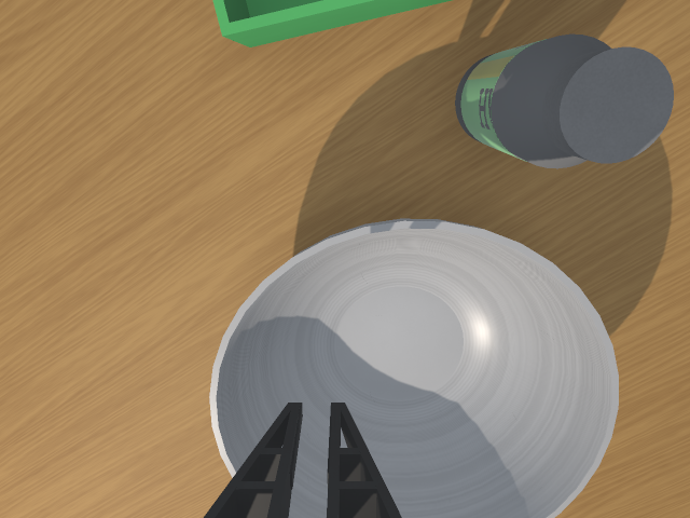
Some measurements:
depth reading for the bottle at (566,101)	13.2 centimetres
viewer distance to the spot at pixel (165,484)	32.3 centimetres
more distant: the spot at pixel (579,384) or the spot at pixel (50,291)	The spot at pixel (50,291)
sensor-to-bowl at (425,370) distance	28.7 centimetres
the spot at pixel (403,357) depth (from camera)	28.4 centimetres
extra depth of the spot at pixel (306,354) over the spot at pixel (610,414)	6.2 centimetres
